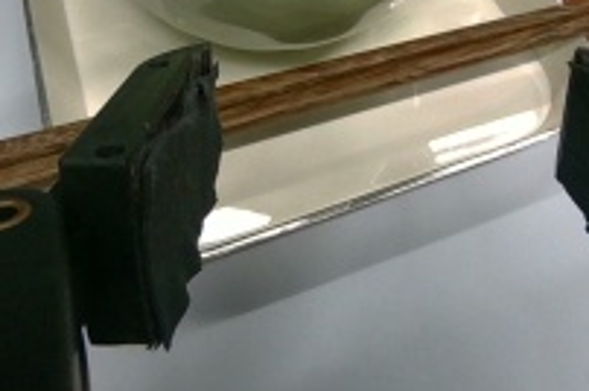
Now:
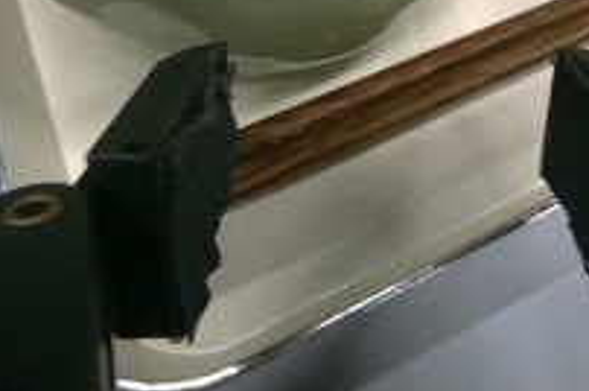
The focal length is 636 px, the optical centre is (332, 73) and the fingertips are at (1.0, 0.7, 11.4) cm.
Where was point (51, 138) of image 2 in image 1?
[77, 83]
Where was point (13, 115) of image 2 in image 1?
[53, 56]
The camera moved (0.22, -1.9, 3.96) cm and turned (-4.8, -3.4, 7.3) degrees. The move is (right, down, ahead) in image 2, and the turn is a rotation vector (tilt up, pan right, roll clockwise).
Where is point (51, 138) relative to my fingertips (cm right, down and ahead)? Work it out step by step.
Match in image 1: (77, 83)
Lens distortion: small
Corrected for the turn = (77, 83) rotated by (4.8, 3.4, -7.3) degrees = (120, 59)
Shift in y = 59 − 138 = -79 px
Pixels from centre = 59 − 73 = -14 px
Depth = (focal length × move down − pixels from centre × move ahead) / shift = (636 × (-1.9) − (-14) × 3.96) / (-79) = (-1208.4 − (-55.44)) / (-79) = -1152.96 / (-79) = 14.6 cm
Right of the camera = (x − centre x) × depth / focal length = (51 − 332) × 14.6 / 636 = -6.5 cm
Down from the camera = (y − centre y) × depth / focal length = (138 − 73) × 14.6 / 636 = 1.5 cm
Offset = (right, down, depth) − fingertips = (-6.5, 1.5, 14.6) − (1.0, 0.7, 11.4) = (-7.5, 0.8, 3.2) cm
Between the fingers? no
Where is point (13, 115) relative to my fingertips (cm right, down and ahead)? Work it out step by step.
Match in image 1: (53, 56)
Lens distortion: small
Corrected for the turn = (53, 56) rotated by (4.8, 3.4, -7.3) degrees = (93, 36)
Shift in x = 93 − 13 = 80 px
Pixels from centre = 93 − 332 = -239 px
Depth = (focal length × move right − pixels from centre × move ahead) / shift = (636 × 0.22 − (-239) × 3.96) / 80 = (139.92 − (-946.44)) / 80 = 1086.36 / 80 = 13.6 cm
Right of the camera = (x − centre x) × depth / focal length = (13 − 332) × 13.6 / 636 = -6.8 cm
Down from the camera = (y − centre y) × depth / focal length = (115 − 73) × 13.6 / 636 = 0.9 cm
Offset = (right, down, depth) − fingertips = (-6.8, 0.9, 13.6) − (1.0, 0.7, 11.4) = (-7.8, 0.2, 2.2) cm
Between the fingers? no
